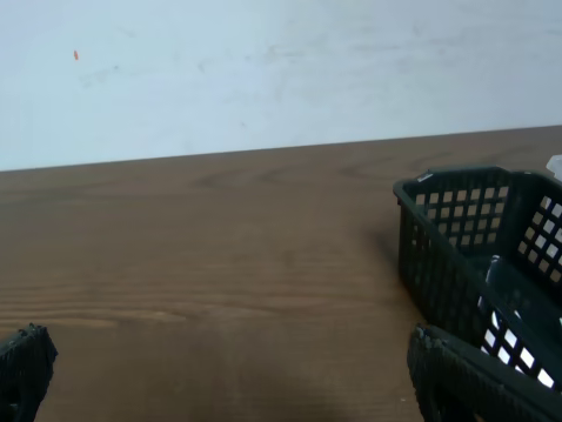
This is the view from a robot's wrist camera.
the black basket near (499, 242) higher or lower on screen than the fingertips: Higher.
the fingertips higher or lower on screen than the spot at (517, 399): Higher.
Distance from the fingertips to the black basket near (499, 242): 347 millimetres.
